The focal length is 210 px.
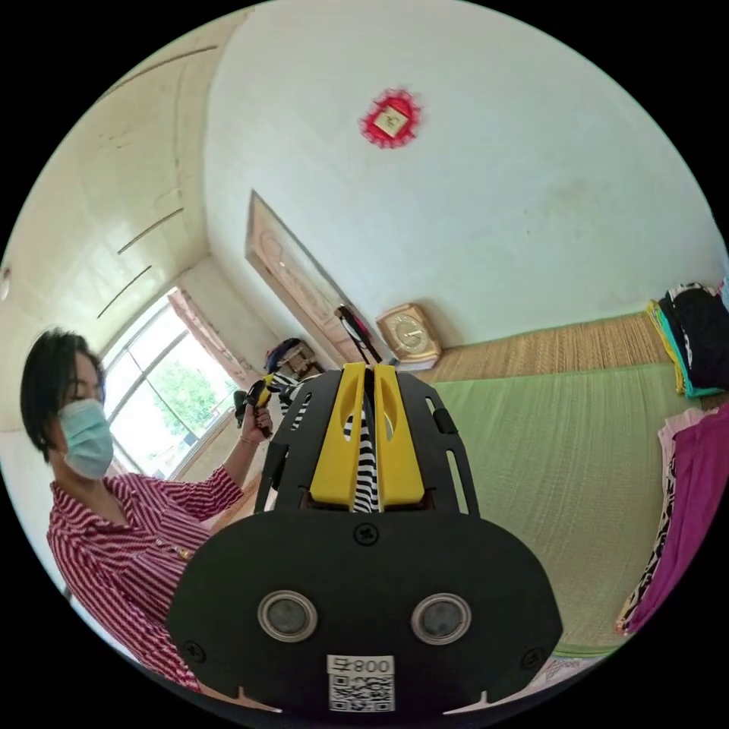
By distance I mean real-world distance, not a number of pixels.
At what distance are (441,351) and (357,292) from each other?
28.81 inches

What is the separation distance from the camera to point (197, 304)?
2717 mm

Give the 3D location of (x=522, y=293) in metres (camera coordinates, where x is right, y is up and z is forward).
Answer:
(0.704, 0.347, 0.770)

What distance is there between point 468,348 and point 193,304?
3853 mm

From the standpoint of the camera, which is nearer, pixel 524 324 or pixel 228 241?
pixel 524 324

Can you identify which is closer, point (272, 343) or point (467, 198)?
point (467, 198)

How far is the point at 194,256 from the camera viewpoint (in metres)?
2.46

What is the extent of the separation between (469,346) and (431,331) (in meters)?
0.25

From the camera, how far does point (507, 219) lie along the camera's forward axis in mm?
594

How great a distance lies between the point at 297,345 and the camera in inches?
106.54

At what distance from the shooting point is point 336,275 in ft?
4.87

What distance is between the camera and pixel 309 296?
2.03 m

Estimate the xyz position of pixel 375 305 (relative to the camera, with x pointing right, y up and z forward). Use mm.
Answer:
(59, 463, 1476)

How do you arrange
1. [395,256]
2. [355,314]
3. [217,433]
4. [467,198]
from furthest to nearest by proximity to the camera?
[217,433]
[355,314]
[395,256]
[467,198]

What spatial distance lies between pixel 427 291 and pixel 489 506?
1.05 m

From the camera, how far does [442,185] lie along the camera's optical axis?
0.64m

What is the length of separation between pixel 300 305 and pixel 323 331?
423 mm

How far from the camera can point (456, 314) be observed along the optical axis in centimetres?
110.4

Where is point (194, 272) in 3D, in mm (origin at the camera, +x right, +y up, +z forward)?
(-2919, 1639, 2645)

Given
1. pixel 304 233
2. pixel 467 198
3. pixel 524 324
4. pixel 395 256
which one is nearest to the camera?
pixel 467 198

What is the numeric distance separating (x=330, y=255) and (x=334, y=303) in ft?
1.59

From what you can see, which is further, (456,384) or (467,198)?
(456,384)

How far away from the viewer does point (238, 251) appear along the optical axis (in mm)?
2148
